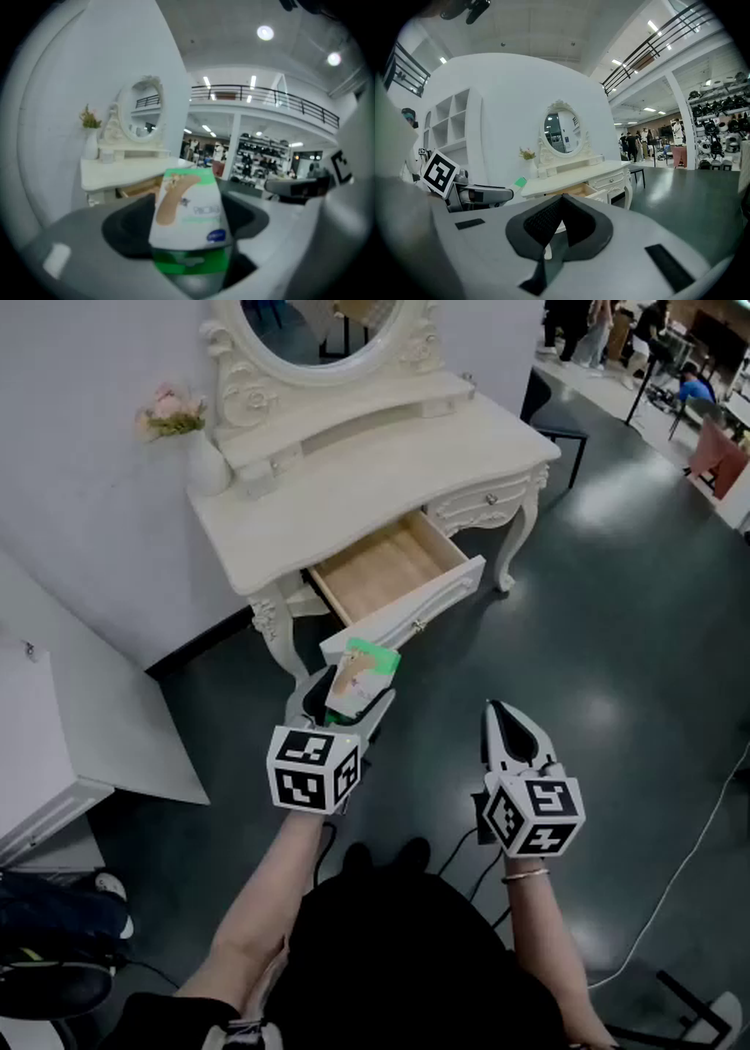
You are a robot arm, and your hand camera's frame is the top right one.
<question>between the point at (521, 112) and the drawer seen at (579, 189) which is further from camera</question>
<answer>The point at (521, 112).</answer>
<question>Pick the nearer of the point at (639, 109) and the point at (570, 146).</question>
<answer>The point at (570, 146).</answer>
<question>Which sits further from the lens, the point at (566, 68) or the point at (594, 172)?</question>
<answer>The point at (566, 68).</answer>
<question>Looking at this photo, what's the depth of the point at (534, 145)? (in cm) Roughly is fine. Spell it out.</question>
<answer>Ninety-five centimetres.</answer>
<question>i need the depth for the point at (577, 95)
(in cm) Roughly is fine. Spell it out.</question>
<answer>One hundred thirteen centimetres.</answer>
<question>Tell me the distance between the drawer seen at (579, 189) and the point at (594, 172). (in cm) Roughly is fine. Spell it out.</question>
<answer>Nineteen centimetres.</answer>
